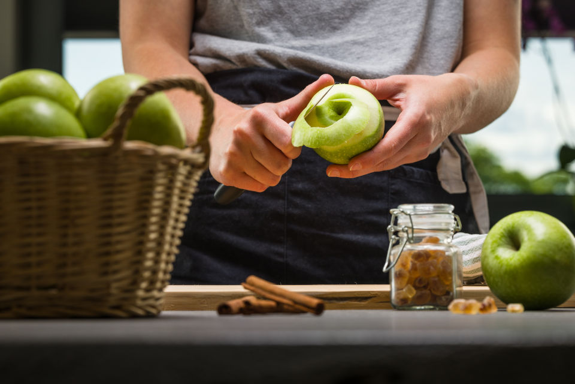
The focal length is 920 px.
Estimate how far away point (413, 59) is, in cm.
119.1
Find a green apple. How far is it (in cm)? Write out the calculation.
Pixel: (144, 119)
Edges: (84, 96), (182, 129)
Size in pixels = √((182 - 84)² + (129 - 96)²) = 103 px
Actual size ≈ 7.8 cm
Distance = focal length × actual size / size in pixels = 920 × 7.8 / 103 = 69.7 cm
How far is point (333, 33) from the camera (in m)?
1.21
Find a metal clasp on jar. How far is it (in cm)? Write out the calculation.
Pixel: (409, 232)
Edges: (389, 242), (453, 213)
Size in pixels = √((453 - 389)² + (242 - 213)²) = 70 px
Actual size ≈ 6.6 cm
Distance = focal length × actual size / size in pixels = 920 × 6.6 / 70 = 86.7 cm
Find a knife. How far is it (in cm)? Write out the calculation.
Pixel: (236, 192)
Edges: (218, 203), (333, 84)
Size in pixels = √((333 - 218)² + (203 - 84)²) = 165 px
Actual size ≈ 18.8 cm
Distance = focal length × actual size / size in pixels = 920 × 18.8 / 165 = 104.8 cm
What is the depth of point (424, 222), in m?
0.86
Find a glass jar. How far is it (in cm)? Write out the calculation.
Pixel: (424, 257)
Edges: (423, 204), (424, 308)
Size in pixels = √((424 - 423)² + (308 - 204)²) = 104 px
Actual size ≈ 9.4 cm
Distance = focal length × actual size / size in pixels = 920 × 9.4 / 104 = 83.2 cm
